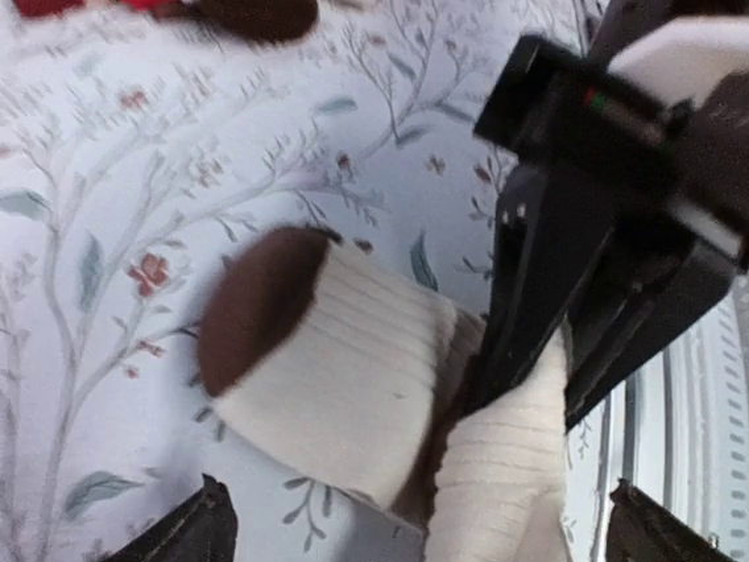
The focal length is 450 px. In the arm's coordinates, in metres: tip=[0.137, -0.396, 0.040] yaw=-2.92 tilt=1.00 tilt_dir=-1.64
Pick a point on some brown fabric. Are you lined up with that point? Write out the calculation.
Brown fabric: pixel (261, 298)
Where the gripper would land, going straight down: (367, 515)
Gap right in the picture ≈ -0.040 m
Gap up in the picture ≈ 0.060 m
Picture right, in the arm's axes = (cos(yaw), sin(yaw)) = (cos(-2.92), sin(-2.92)) = (-0.976, -0.220)
Picture up, in the arm's axes = (-sin(yaw), cos(yaw)) = (0.220, -0.976)
Move = gap right × picture right + gap up × picture up = -0.040 × (-0.976, -0.220) + 0.060 × (0.220, -0.976) = (0.052, -0.050) m
Goal = tip + move = (0.137, -0.396) + (0.052, -0.050) = (0.189, -0.446) m
Distance to move = √(0.052² + (-0.050)²) = 0.072 m
Lined up (within 0.02 m)? 0.072 ≥ 0.02, so no
